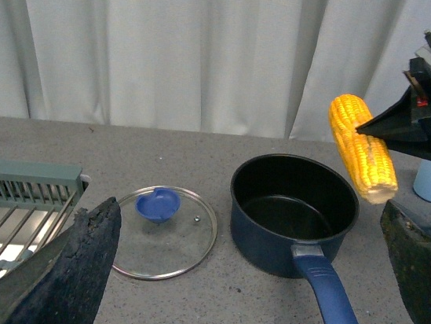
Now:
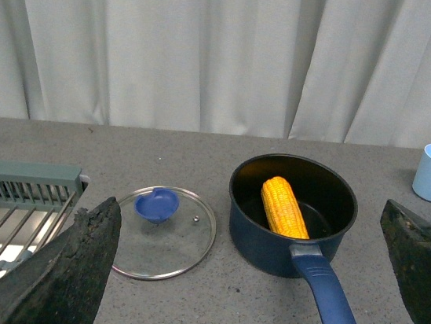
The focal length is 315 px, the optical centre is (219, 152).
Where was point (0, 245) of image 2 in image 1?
[0, 245]
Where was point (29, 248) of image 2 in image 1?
[29, 248]
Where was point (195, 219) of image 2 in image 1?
[196, 218]
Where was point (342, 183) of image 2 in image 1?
[343, 183]
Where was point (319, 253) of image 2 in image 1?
[321, 253]
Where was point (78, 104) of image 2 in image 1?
[78, 103]
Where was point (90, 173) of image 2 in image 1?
[91, 173]
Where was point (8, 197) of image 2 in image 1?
[8, 197]
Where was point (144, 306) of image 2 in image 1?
[145, 306]
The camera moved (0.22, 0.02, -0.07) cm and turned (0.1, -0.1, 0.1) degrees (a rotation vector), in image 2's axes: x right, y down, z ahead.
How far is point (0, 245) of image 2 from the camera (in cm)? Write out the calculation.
In image 1: (0, 245)
Lens distortion: small
Corrected for the turn = (0, 245) rotated by (-0.1, 0.1, -0.1) degrees = (1, 246)
Parallax in x = 1 − 0 = 1 px, too small to triangulate
Depth ≈ 50.1 cm
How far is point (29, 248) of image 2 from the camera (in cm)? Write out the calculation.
In image 1: (29, 248)
Lens distortion: small
Corrected for the turn = (29, 248) rotated by (-0.1, 0.1, -0.1) degrees = (30, 249)
Parallax in x = 30 − 29 = 1 px, too small to triangulate
Depth ≈ 49.7 cm
